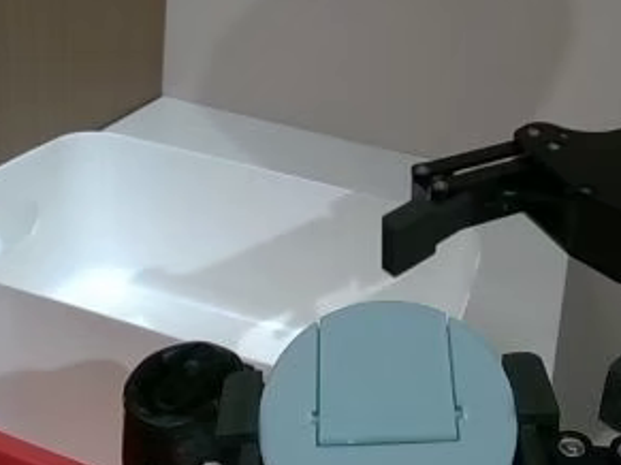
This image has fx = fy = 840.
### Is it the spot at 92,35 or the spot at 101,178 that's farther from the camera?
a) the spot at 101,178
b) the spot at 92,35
b

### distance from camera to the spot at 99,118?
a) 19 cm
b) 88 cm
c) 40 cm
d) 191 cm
b

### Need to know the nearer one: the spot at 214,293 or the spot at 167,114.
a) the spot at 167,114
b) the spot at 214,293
b

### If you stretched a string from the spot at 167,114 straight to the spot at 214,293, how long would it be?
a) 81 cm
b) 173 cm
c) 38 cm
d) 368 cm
c

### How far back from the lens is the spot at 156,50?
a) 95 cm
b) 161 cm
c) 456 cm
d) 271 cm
a

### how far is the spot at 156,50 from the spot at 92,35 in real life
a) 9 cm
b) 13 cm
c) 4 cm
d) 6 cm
b

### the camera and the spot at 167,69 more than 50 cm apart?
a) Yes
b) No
a

